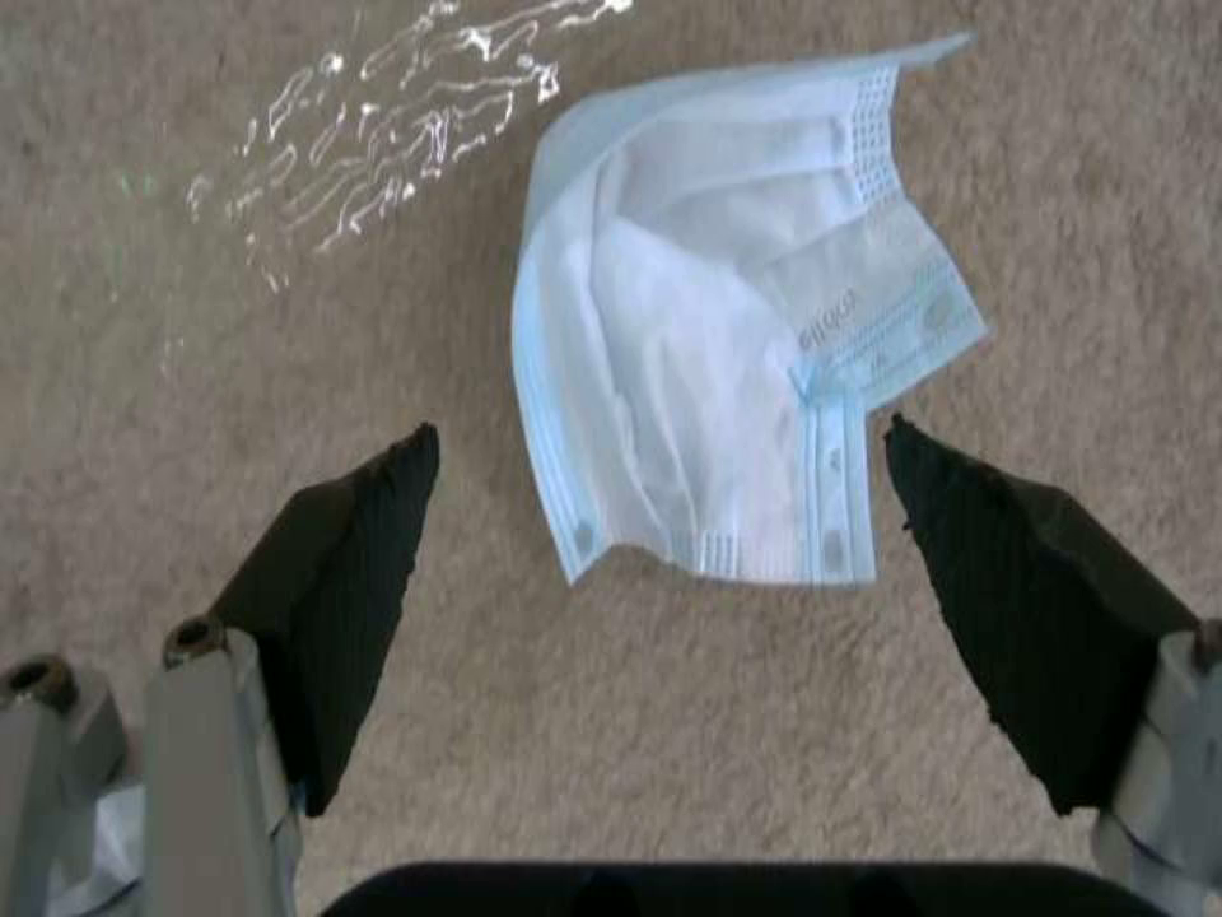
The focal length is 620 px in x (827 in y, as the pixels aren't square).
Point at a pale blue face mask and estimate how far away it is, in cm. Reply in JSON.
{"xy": [713, 382], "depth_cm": 14.5}
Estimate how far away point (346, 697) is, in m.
0.090
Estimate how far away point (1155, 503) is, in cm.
18.4
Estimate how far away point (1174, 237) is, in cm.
17.5
